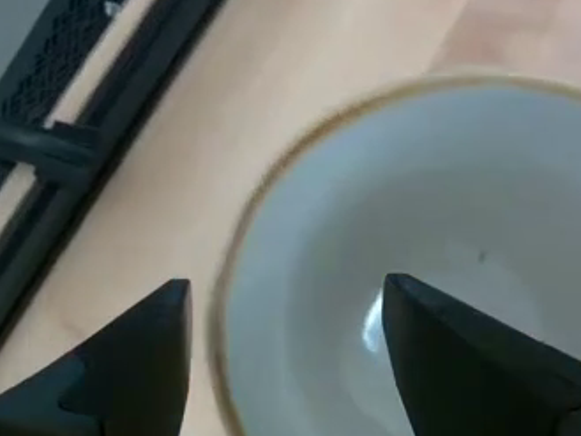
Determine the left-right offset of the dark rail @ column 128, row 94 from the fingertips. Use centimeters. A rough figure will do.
left by 6 centimeters
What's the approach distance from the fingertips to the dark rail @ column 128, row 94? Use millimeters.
~151 millimeters
